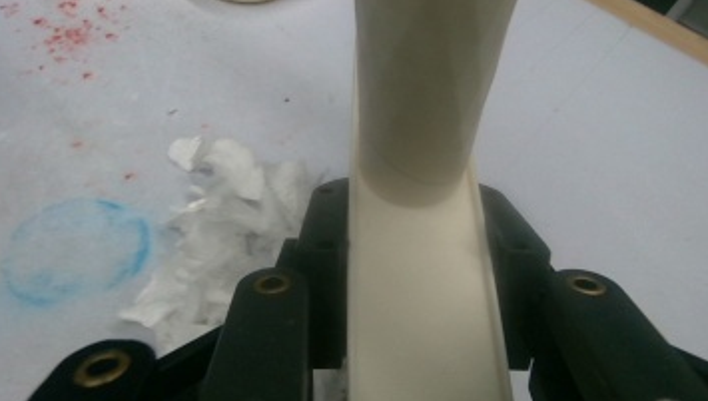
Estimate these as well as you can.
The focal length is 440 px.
how far away is the cream handle at x=421, y=192 from the camera in this shot
3.6 inches
distance the spot at pixel x=130, y=64 and the scraps at x=218, y=226
4.3 inches
How much is the distance from the spot at pixel x=407, y=356 to the cream handle at x=421, y=192?
1.3 inches
What distance is there between the spot at pixel x=52, y=360 and the spot at pixel x=633, y=164?
11.2 inches
